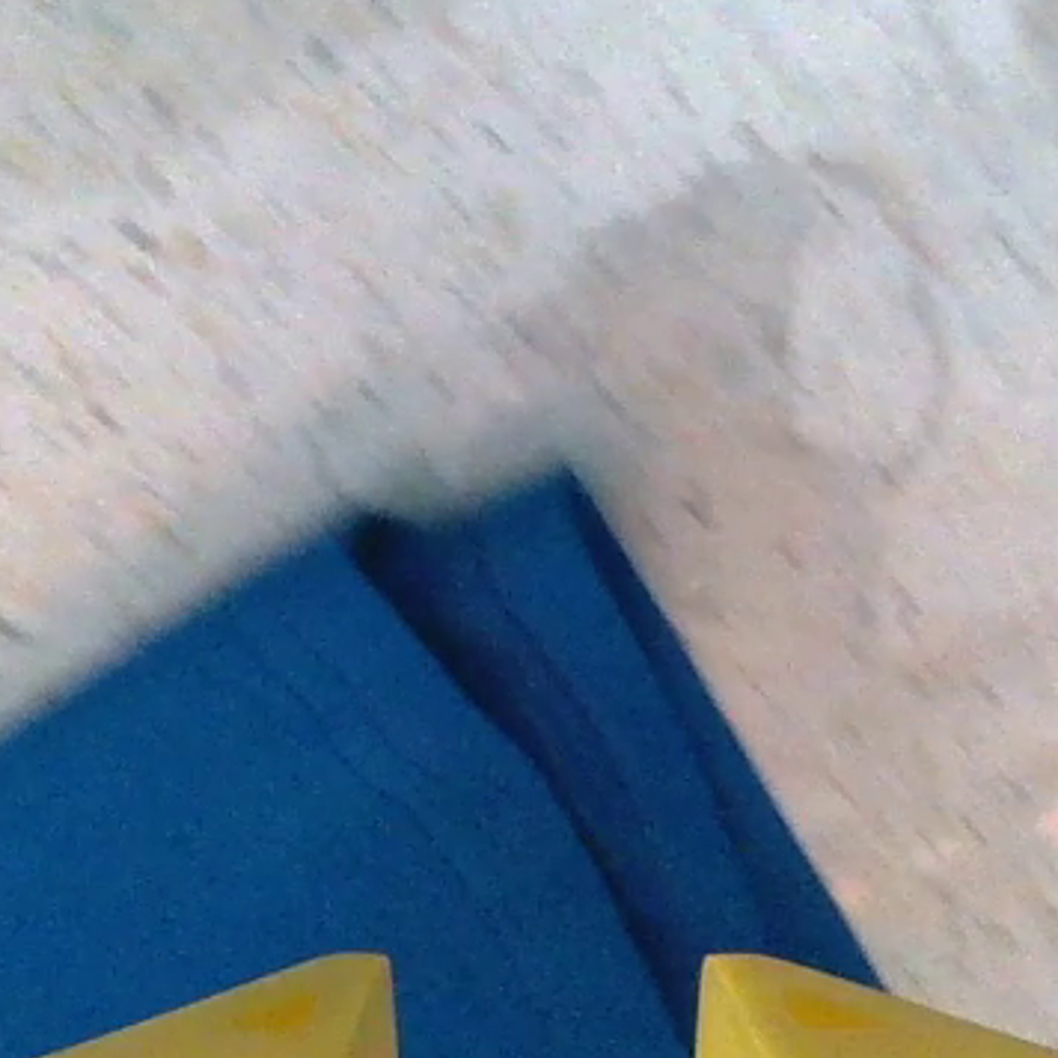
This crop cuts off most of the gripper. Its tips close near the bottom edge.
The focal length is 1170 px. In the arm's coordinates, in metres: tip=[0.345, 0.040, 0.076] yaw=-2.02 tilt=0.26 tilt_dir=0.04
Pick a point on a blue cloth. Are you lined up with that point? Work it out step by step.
Blue cloth: at (441, 747)
Going straight down, the gripper lands at: (602, 735)
Gap right in the picture ≈ -0.022 m
Gap up in the picture ≈ -0.003 m
Picture right, in the arm's axes = (cos(yaw), sin(yaw)) = (cos(-2.02), sin(-2.02)) = (-0.434, -0.901)
Picture up, in the arm's axes = (-sin(yaw), cos(yaw)) = (0.901, -0.434)
Move = gap right * picture right + gap up * picture up = -0.022 * (-0.434, -0.901) + (-0.003) * (0.901, -0.434) = (0.007, 0.021) m
Goal = tip + move = (0.345, 0.040) + (0.007, 0.021) = (0.352, 0.061) m
Length of the move = sqrt(0.007^2 + 0.021^2) = 0.022 m
Lined up (within 0.02 m)? 0.022 >= 0.02, so no
